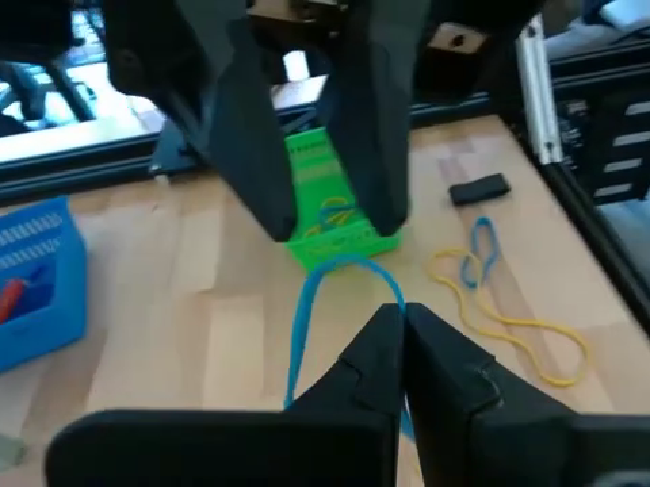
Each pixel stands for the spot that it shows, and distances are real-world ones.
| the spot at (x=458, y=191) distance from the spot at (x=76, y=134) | 20.8 in. |
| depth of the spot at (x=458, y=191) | 16.8 in. |
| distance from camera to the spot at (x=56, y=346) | 15.5 in. |
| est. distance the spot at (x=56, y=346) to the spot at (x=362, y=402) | 16.4 in. |
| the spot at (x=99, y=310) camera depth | 16.6 in. |
